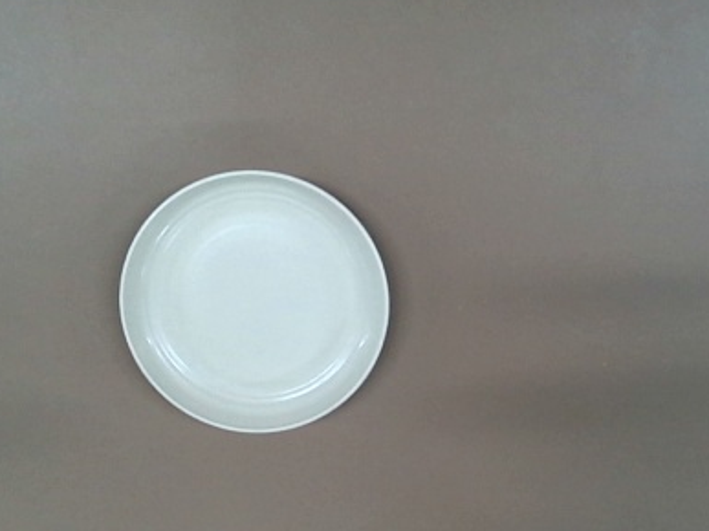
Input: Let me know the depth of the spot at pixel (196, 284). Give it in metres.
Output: 0.539 m
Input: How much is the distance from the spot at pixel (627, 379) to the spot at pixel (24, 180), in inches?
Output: 19.3 in
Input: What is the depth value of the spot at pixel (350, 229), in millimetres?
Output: 519 mm
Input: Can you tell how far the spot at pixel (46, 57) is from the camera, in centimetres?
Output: 51.4 cm
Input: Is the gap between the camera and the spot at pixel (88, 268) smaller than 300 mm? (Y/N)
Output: N
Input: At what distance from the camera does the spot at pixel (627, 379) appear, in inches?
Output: 22.1 in
